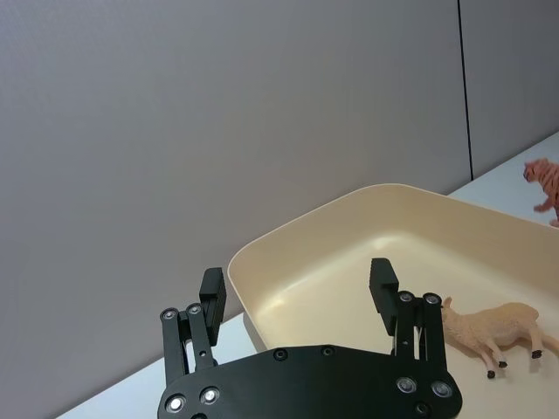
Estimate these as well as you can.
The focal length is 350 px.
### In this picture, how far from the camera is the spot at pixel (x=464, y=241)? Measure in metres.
about 0.366 metres

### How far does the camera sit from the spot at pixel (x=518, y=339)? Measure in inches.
about 11.1 inches

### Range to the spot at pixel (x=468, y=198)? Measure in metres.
about 0.511 metres

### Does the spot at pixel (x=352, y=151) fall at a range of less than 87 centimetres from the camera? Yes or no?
yes

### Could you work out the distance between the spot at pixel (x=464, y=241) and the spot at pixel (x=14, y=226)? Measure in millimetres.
about 433 millimetres

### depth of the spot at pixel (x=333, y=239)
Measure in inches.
about 17.5 inches

